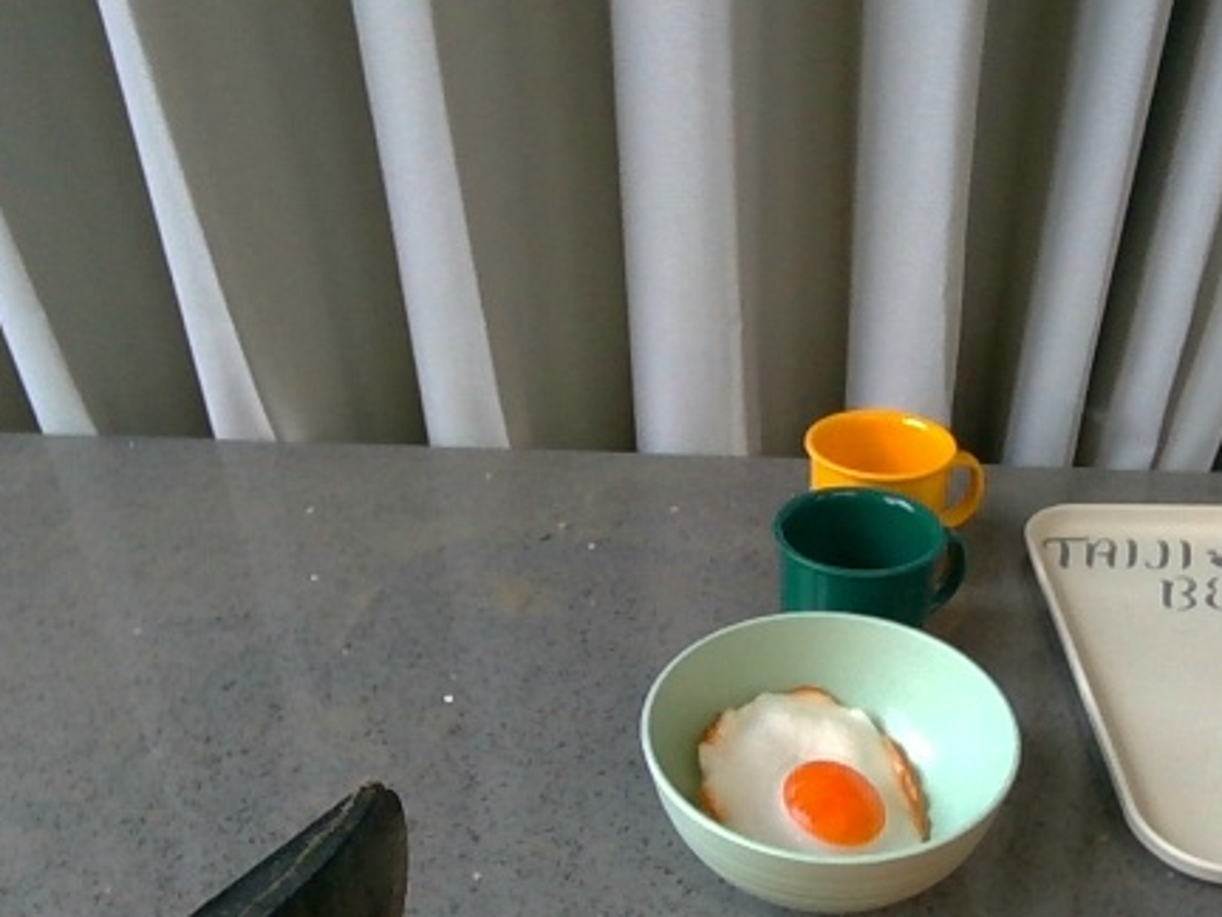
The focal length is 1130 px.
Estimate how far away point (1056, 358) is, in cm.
65.5
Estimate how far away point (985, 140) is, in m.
0.595
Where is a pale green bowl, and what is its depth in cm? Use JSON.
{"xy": [934, 700], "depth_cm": 43.4}
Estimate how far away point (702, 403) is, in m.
0.678
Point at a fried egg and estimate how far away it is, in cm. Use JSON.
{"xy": [801, 771], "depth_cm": 41.0}
